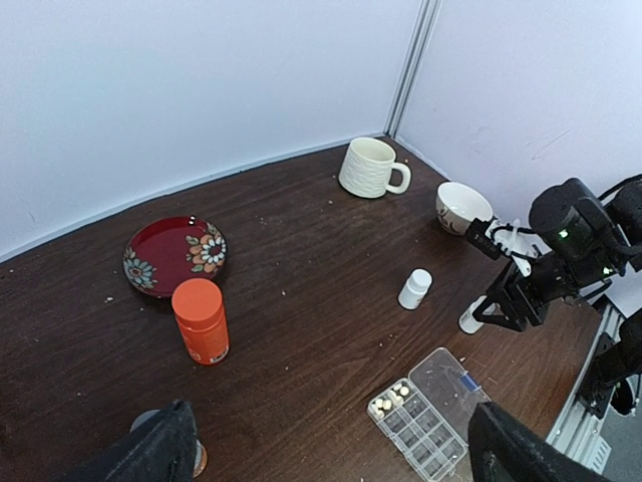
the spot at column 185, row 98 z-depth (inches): 19.5
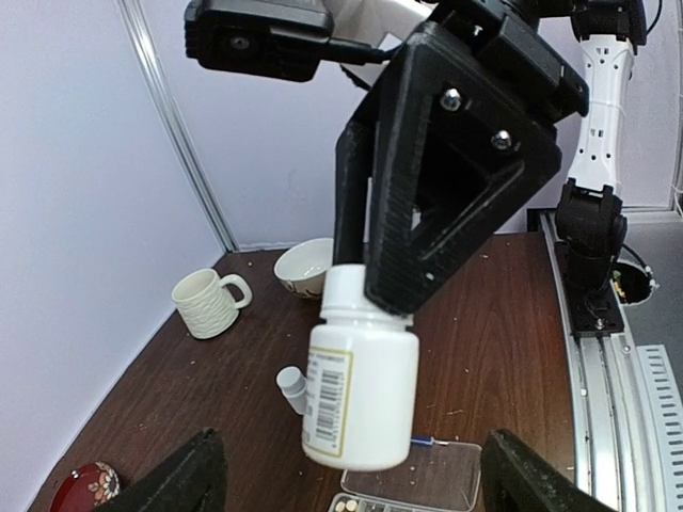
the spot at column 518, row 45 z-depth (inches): 3.5
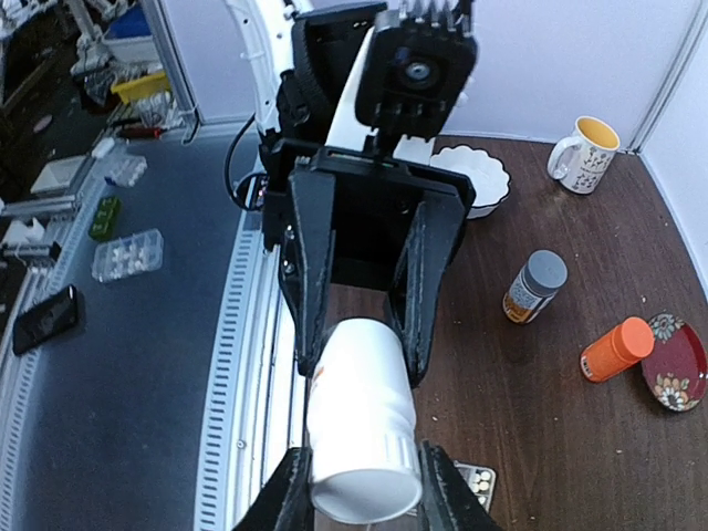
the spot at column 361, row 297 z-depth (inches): 19.8
